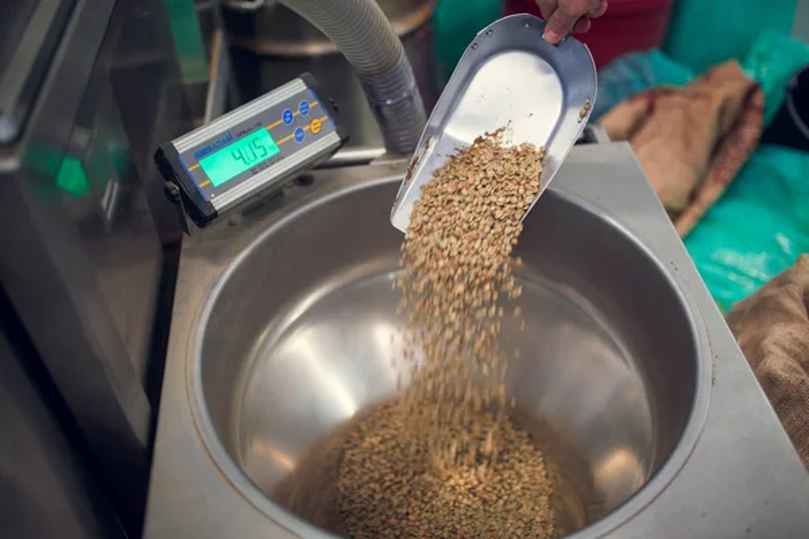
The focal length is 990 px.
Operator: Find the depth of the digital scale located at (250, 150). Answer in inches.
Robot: The range from the camera to the digital scale located at (250, 150) is 39.8 inches.
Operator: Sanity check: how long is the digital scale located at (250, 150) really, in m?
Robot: Tip to tip, the digital scale located at (250, 150) measures about 0.190 meters.
